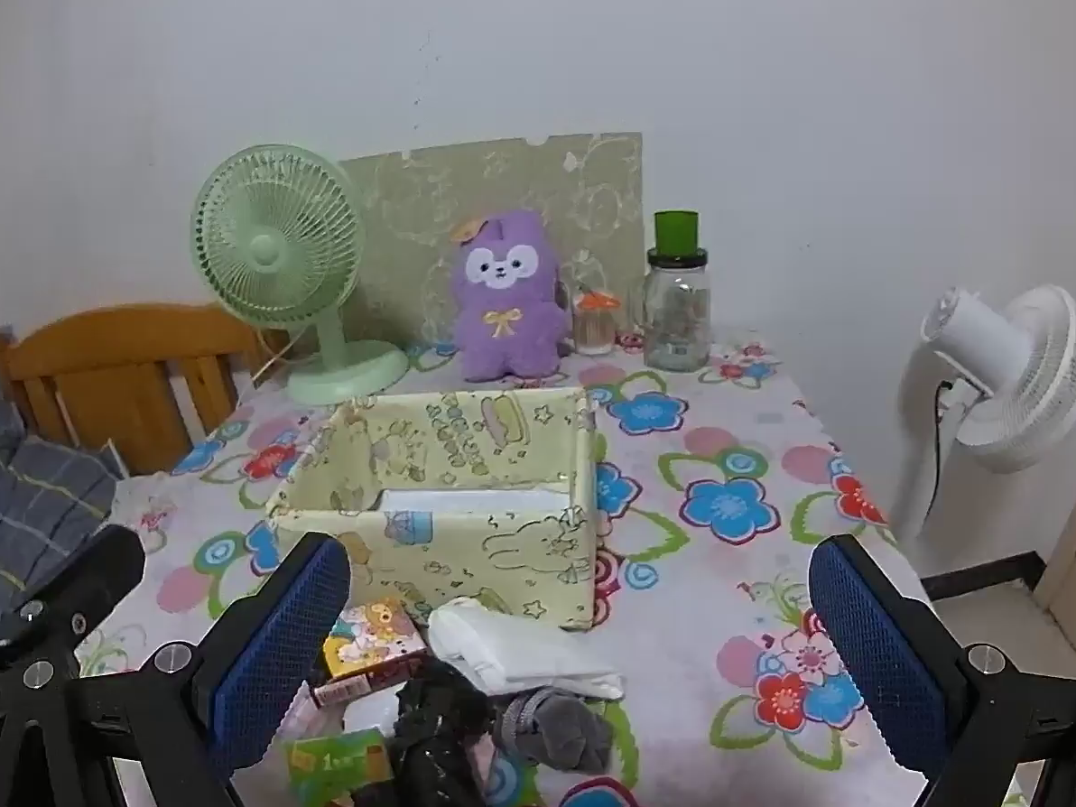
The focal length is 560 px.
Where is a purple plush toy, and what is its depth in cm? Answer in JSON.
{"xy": [504, 281], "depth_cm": 66.1}
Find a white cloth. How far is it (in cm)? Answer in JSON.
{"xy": [504, 655], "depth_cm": 23.2}
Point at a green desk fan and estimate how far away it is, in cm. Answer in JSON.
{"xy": [273, 219], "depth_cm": 50.8}
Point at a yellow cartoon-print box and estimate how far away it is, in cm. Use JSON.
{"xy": [449, 496], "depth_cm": 43.9}
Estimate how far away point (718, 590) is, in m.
0.347
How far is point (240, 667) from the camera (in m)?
0.062
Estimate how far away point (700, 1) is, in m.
0.598
